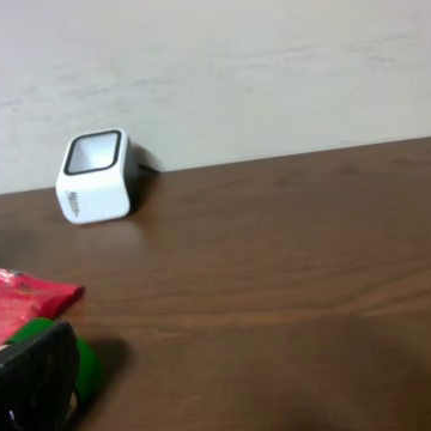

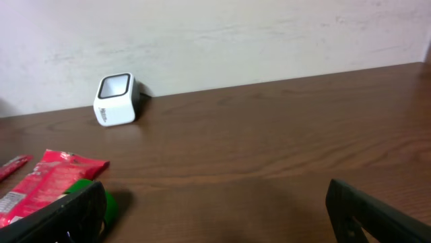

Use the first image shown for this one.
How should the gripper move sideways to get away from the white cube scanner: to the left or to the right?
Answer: right
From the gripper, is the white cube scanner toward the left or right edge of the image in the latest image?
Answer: left
